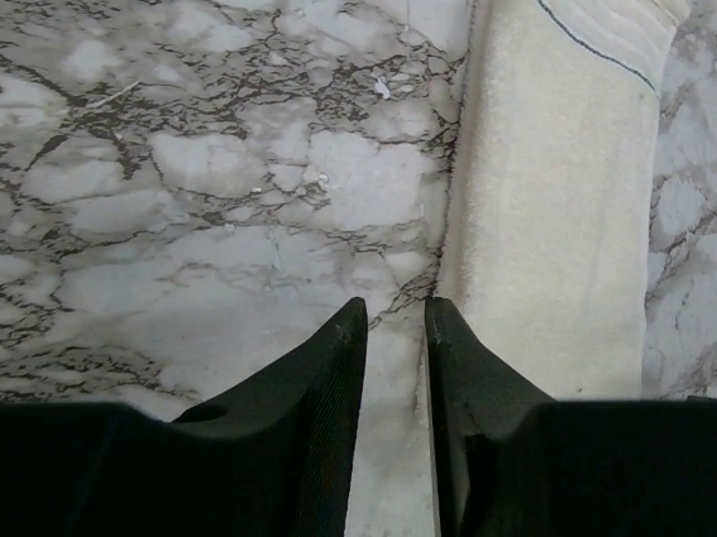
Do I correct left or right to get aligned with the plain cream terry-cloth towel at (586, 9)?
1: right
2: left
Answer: 1
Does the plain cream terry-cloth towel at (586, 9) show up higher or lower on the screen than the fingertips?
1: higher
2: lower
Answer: 1
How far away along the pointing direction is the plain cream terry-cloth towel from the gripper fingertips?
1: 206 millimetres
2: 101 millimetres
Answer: 1
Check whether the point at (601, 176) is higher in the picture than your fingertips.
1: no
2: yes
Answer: 2
